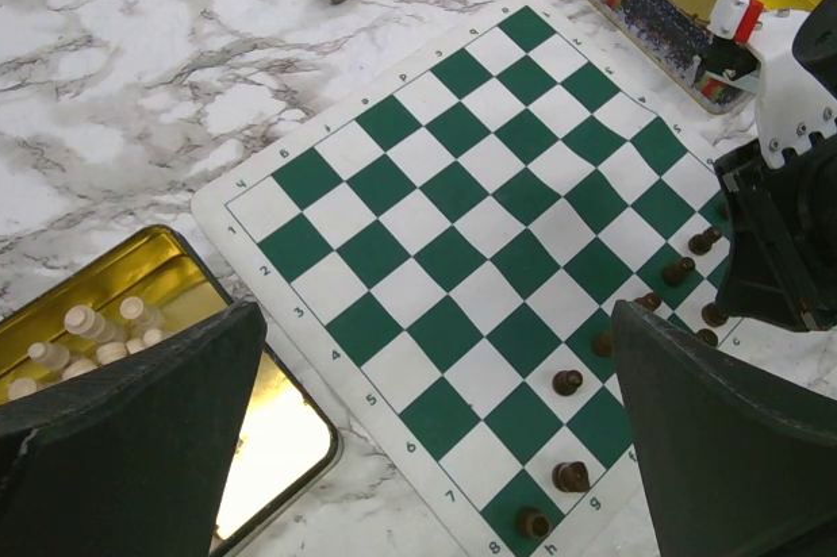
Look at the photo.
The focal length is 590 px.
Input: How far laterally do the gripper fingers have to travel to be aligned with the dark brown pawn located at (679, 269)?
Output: Right 16 cm
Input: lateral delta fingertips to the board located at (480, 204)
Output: Right 2 cm
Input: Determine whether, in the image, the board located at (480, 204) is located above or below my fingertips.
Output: Above
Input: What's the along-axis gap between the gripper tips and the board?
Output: 21 cm
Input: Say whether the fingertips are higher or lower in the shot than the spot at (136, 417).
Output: Higher
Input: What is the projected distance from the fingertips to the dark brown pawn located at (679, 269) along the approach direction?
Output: 16 cm
